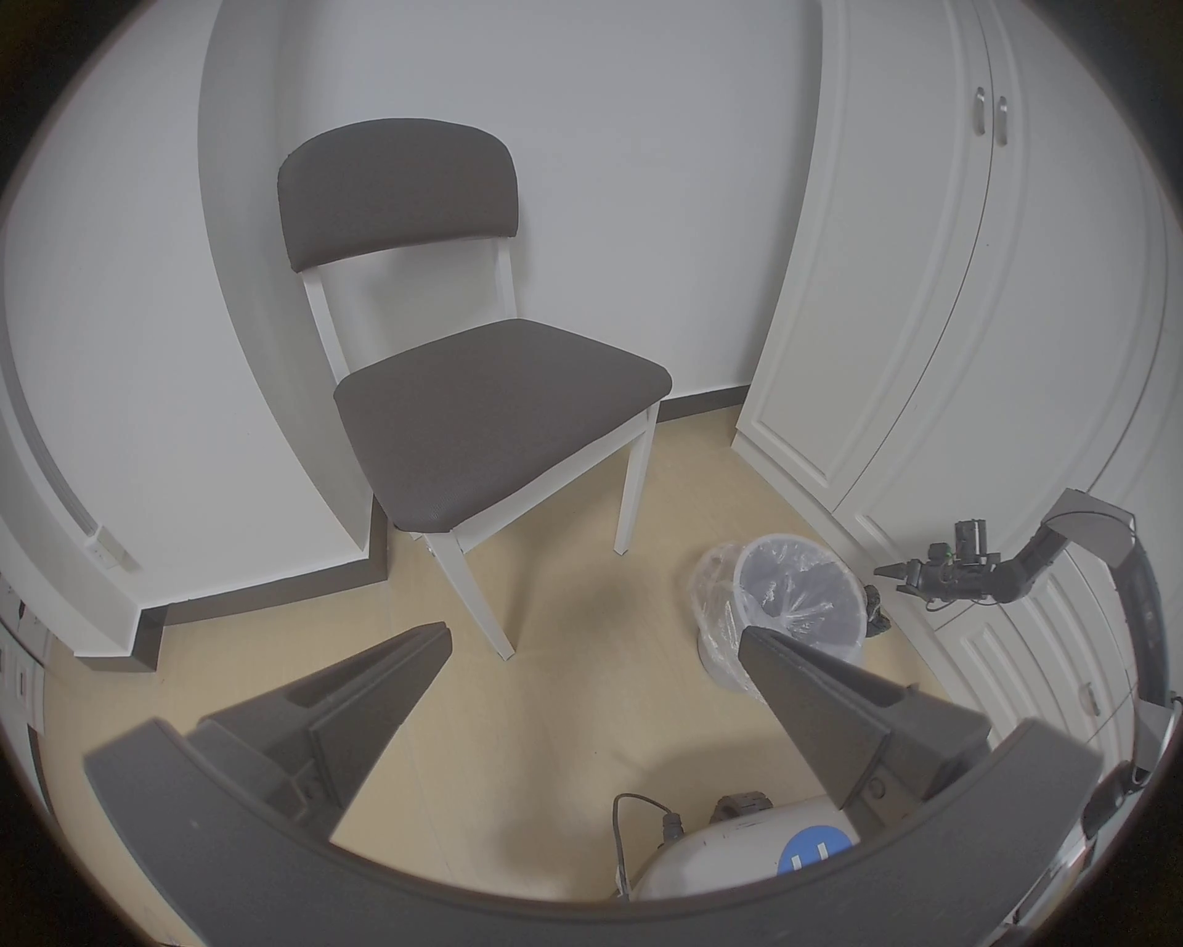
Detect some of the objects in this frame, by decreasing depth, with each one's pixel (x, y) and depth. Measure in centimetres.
- trash can: [794, 586]; 48.1 cm
- brown padded chair: [456, 437]; 29.8 cm

